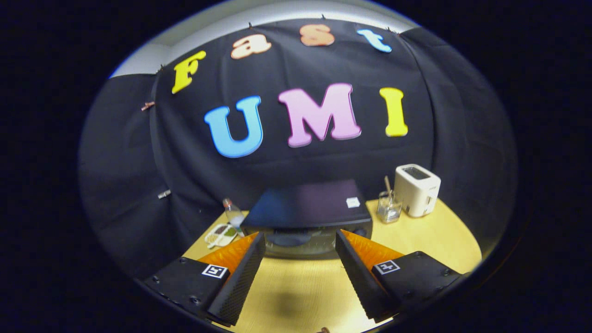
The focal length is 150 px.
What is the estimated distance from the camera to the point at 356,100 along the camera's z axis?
66.2 cm

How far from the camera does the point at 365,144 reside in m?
0.735

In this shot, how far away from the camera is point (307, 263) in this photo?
37.9 cm

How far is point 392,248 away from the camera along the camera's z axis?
1.123ft

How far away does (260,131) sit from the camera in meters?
0.742

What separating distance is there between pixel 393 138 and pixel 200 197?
1291mm

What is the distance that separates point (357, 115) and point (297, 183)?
52.9cm

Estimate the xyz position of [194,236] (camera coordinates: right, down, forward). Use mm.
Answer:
(-810, 563, 851)

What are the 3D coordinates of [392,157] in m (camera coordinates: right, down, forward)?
(0.527, -0.096, 0.749)

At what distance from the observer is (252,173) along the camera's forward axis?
0.822m

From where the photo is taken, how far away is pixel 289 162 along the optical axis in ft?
2.589

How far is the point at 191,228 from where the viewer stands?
0.853 meters

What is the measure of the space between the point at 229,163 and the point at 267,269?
2.214ft

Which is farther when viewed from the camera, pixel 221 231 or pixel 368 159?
pixel 368 159

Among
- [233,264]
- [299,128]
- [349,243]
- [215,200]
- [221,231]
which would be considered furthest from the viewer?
[215,200]

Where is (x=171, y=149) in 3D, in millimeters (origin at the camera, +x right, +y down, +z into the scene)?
(-896, -187, 752)

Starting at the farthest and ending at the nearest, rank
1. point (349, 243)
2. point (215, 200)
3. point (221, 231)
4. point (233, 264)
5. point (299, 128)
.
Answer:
point (215, 200) → point (299, 128) → point (221, 231) → point (349, 243) → point (233, 264)

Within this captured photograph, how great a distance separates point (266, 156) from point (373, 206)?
0.597 meters

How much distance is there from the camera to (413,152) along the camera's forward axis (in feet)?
2.398

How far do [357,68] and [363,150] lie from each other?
0.548 m

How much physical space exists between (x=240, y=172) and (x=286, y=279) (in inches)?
26.76

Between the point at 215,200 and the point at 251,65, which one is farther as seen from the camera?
the point at 215,200

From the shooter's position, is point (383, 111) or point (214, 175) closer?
point (383, 111)
